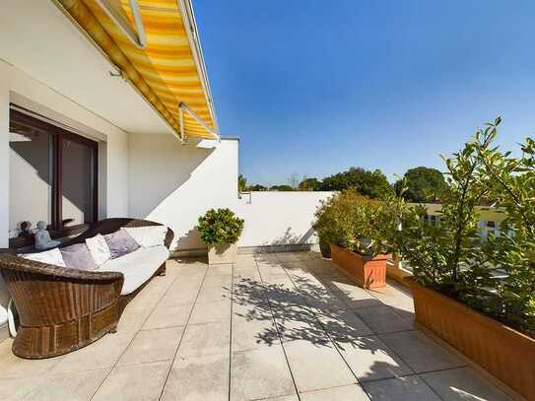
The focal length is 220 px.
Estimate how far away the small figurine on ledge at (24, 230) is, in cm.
351.8
